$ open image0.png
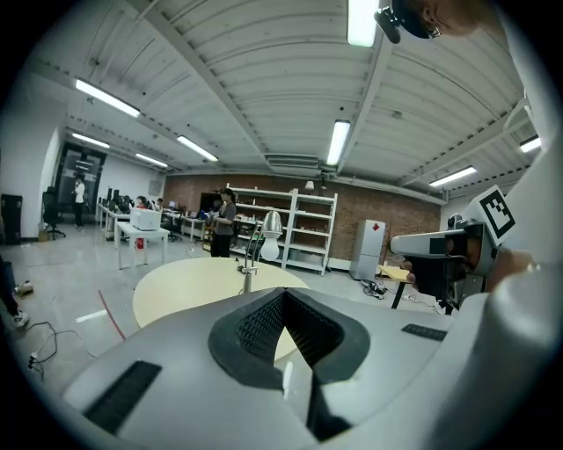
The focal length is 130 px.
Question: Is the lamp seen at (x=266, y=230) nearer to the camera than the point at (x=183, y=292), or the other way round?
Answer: the lamp seen at (x=266, y=230)

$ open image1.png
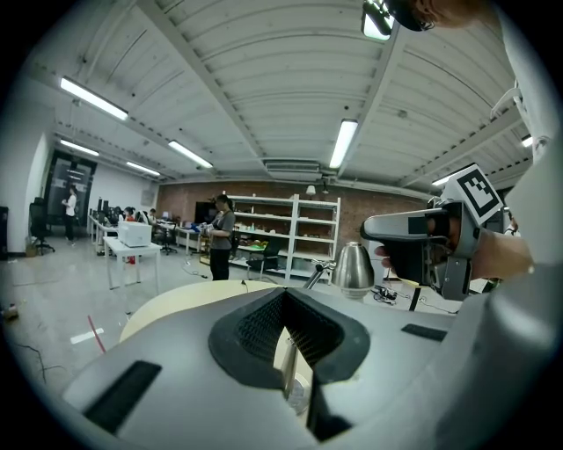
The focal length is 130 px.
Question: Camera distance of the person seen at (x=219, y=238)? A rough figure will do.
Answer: about 1.8 m

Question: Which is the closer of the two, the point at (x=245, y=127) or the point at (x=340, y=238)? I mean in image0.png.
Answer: the point at (x=245, y=127)

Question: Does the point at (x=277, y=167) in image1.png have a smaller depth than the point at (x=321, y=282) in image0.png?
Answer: no

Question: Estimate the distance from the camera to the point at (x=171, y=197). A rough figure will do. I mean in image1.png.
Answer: about 4.5 m

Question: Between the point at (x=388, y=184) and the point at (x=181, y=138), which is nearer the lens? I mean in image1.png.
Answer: the point at (x=181, y=138)

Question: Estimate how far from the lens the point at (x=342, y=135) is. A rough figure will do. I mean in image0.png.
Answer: about 1.6 m

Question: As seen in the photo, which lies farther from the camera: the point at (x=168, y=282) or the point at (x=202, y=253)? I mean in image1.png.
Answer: the point at (x=202, y=253)

